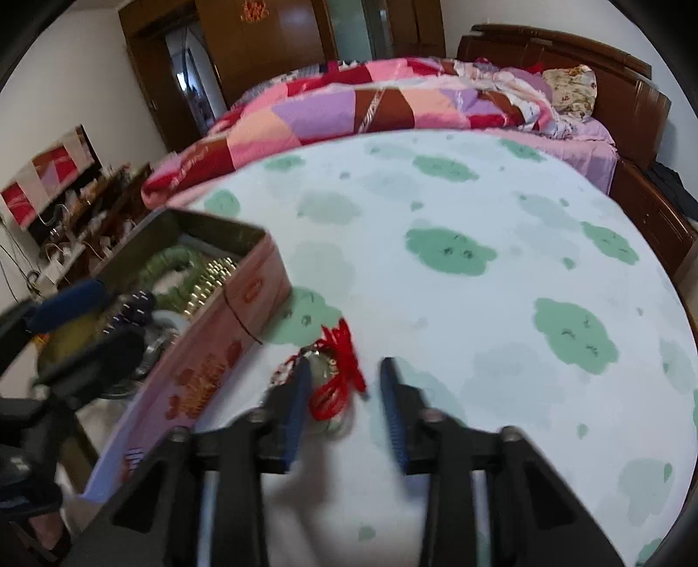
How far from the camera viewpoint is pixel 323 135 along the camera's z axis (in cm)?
66.3

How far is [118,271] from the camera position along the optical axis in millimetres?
177

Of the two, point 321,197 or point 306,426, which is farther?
point 321,197

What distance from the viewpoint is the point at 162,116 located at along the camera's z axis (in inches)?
84.52

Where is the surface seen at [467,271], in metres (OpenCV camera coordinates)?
(0.083, -0.017, 0.160)

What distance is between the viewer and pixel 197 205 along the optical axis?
277 mm

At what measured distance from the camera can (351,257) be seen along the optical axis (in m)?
0.187

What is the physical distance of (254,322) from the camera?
0.500 feet

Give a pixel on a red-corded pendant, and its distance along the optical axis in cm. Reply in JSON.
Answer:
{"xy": [338, 375], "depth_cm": 12.9}

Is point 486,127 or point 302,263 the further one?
point 486,127

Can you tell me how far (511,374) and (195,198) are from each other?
0.836 m

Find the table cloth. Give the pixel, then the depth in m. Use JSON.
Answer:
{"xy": [480, 305], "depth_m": 0.144}

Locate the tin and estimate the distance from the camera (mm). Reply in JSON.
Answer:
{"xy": [227, 332], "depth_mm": 135}

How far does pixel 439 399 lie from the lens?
11.9 centimetres

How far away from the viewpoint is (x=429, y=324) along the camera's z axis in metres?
0.145

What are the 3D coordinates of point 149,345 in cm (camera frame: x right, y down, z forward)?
(-11.6, 2.9, 13.0)

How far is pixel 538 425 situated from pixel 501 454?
0.208ft

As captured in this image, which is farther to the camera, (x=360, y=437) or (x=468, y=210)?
(x=468, y=210)

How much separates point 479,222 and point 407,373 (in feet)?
0.440

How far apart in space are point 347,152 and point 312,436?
29.6 centimetres
